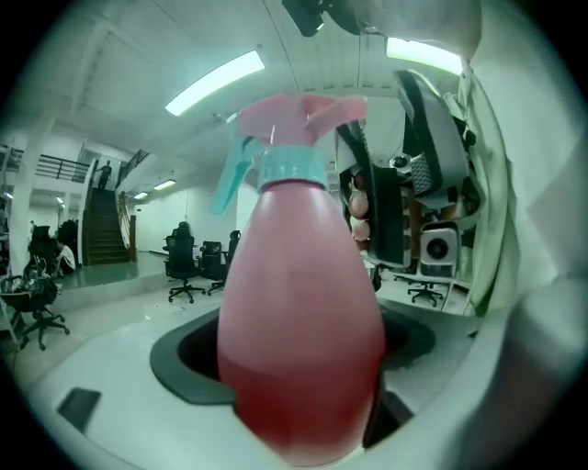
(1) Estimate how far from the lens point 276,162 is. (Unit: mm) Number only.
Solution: 71
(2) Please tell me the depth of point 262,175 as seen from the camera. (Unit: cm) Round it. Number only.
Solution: 7
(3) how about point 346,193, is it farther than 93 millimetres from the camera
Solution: yes
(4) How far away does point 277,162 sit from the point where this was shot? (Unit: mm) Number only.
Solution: 71
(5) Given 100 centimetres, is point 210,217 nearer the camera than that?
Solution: no
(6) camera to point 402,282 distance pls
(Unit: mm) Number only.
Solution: 2628
